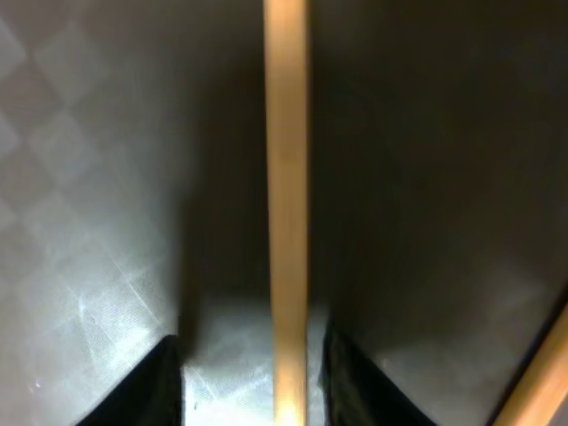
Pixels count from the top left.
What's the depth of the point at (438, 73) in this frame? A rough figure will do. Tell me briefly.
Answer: Maybe 86 mm.
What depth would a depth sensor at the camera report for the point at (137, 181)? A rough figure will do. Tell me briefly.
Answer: Depth: 91 mm.
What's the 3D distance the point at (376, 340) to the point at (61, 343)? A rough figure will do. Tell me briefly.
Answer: approx 75 mm
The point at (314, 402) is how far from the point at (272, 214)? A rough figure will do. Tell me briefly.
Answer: About 47 mm, straight-line.
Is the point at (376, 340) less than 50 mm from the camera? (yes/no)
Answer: No.
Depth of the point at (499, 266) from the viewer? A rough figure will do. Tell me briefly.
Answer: It's 95 mm away.
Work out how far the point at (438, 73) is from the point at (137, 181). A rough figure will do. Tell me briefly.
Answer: Somewhere around 65 mm.
